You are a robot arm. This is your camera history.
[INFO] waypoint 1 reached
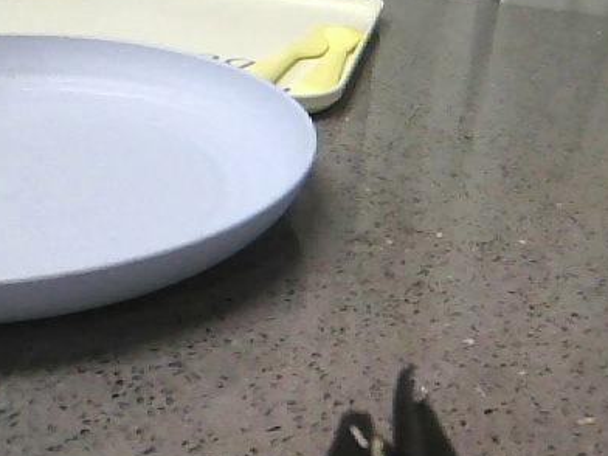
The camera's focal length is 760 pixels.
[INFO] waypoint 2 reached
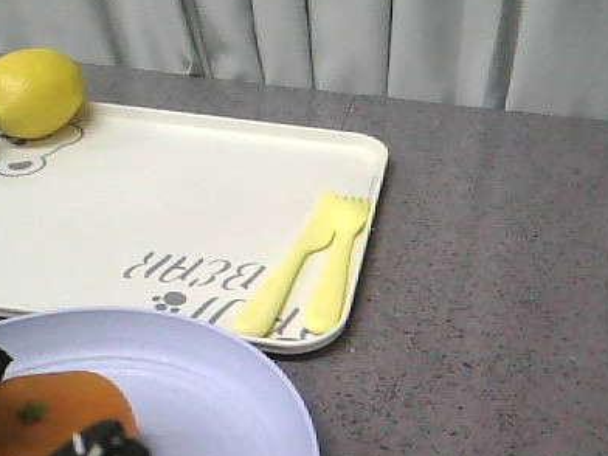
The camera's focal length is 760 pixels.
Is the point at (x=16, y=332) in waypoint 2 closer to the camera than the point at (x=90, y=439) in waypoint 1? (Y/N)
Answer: N
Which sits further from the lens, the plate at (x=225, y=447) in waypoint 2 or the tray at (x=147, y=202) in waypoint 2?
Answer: the tray
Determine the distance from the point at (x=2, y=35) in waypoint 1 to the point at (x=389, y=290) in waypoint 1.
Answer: 238 millimeters
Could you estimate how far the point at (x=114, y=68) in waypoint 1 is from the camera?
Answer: 392 millimeters
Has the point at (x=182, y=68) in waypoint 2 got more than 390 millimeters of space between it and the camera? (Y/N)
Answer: Y
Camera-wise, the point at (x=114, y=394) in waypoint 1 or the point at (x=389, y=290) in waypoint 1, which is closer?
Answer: the point at (x=114, y=394) in waypoint 1
